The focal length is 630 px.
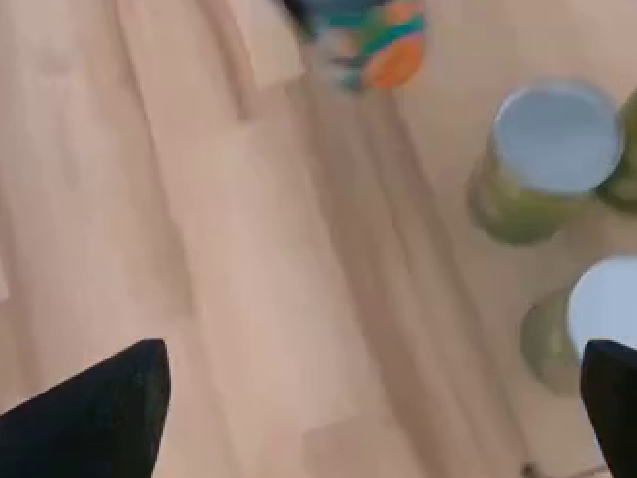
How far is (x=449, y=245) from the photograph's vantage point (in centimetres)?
43.1

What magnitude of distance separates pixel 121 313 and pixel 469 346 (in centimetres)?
25.7

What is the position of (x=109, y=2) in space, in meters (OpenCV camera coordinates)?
(-0.181, -0.204, 0.556)

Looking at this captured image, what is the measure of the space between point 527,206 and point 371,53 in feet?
0.401

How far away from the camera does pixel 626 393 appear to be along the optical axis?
93 mm

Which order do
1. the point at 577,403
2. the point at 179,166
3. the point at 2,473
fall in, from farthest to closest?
the point at 179,166, the point at 577,403, the point at 2,473

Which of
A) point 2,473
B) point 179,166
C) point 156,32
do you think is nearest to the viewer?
point 2,473

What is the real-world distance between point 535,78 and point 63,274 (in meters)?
0.380

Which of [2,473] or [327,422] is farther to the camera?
[327,422]

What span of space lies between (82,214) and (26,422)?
1.496 ft

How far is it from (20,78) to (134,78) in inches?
3.95

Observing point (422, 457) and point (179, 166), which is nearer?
point (422, 457)

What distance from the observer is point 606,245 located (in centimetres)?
41.5

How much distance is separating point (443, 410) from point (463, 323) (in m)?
0.063

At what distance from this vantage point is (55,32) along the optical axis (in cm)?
55.3

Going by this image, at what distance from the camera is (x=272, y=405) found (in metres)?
0.449

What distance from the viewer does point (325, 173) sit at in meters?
0.494

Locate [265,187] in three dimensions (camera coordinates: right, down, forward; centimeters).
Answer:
(-4.1, -4.0, 49.5)

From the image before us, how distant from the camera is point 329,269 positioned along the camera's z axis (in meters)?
0.473

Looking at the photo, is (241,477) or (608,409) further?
(241,477)

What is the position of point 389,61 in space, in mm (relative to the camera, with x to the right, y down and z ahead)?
(36, -91, 328)

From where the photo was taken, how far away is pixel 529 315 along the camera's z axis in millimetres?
401

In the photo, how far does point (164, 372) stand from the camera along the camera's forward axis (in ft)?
0.347
